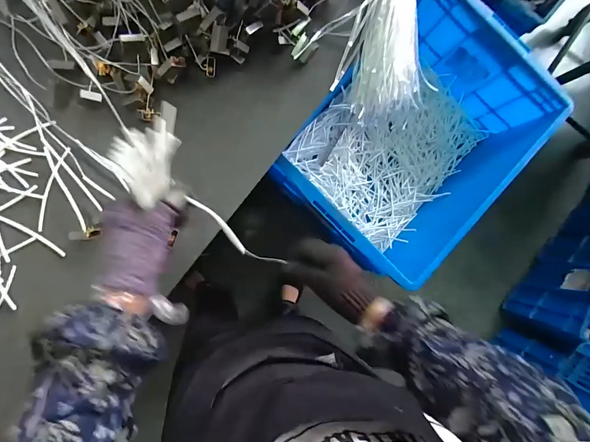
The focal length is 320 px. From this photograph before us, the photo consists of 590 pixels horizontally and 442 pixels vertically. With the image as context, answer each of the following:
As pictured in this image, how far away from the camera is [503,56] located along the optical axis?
69.0cm

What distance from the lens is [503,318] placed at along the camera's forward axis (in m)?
1.203

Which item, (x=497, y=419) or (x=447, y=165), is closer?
(x=497, y=419)

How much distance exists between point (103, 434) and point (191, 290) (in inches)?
29.84

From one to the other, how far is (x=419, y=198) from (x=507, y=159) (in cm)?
20.4

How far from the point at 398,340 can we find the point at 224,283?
31.06 inches

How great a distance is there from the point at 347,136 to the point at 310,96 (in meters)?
0.305

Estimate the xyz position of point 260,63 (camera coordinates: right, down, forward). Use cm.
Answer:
(-5.6, -25.7, 51.6)

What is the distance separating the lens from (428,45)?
0.768 meters

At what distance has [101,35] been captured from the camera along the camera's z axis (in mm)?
441

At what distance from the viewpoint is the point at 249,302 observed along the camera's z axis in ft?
3.426

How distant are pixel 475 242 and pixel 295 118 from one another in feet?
3.729

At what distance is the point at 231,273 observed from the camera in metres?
1.081

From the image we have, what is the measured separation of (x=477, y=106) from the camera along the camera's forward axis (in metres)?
0.794

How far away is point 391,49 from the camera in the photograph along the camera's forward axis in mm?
481

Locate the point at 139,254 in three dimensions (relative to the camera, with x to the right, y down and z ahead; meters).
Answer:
(-0.148, 0.031, 0.304)

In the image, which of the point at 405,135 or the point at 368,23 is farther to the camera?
the point at 405,135

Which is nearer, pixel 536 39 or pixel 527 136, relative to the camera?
pixel 527 136

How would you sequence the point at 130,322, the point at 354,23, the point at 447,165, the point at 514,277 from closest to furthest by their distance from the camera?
1. the point at 130,322
2. the point at 354,23
3. the point at 447,165
4. the point at 514,277

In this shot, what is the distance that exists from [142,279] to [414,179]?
27.72 inches

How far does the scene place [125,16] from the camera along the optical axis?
43.4 cm

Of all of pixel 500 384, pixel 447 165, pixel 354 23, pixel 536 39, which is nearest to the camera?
pixel 500 384

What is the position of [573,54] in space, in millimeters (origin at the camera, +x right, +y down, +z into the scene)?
(1075, -644, 1261)
